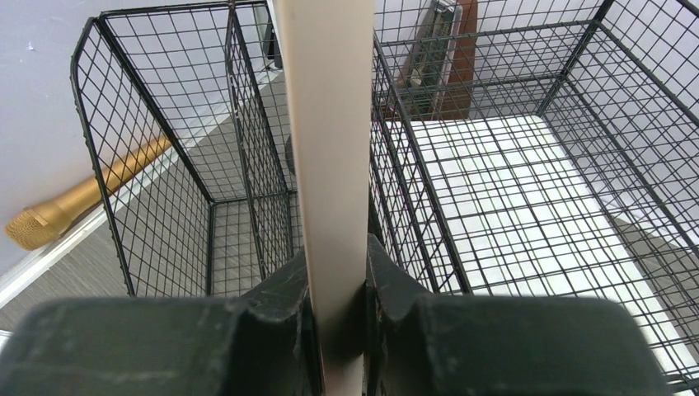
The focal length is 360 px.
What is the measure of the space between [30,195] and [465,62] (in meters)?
0.53

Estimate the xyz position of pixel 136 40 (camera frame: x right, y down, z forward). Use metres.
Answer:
(-0.263, -0.193, 0.432)

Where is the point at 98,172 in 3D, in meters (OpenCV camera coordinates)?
(-0.154, -0.016, 0.215)

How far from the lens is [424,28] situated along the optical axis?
0.38 m

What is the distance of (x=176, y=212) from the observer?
1.452 feet

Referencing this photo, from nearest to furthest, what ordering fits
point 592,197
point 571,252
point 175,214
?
1. point 571,252
2. point 592,197
3. point 175,214

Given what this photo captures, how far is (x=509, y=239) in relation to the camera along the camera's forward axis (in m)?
0.32

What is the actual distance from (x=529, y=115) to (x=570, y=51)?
8.2 centimetres

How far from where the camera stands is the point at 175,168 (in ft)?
1.57

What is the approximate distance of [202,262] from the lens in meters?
0.41

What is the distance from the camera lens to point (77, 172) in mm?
460

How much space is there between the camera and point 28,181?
1.359 ft

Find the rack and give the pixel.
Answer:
(248,131)

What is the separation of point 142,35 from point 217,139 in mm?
152

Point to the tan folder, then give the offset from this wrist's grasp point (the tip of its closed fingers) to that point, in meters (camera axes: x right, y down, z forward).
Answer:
(326,124), offset (-0.001, -0.030, -0.087)

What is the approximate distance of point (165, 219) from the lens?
1.438ft

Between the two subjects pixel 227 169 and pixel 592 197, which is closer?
pixel 592 197

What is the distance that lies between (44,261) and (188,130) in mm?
243

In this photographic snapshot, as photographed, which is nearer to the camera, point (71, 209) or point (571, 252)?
point (571, 252)
